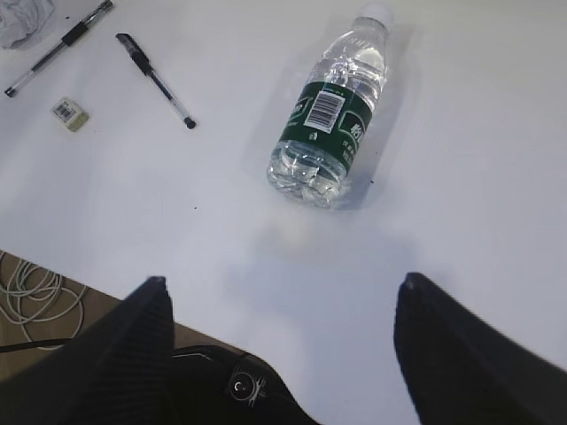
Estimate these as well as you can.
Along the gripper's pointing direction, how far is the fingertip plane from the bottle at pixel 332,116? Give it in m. 0.216 meters
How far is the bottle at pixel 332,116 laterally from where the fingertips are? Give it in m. right by 0.042 meters
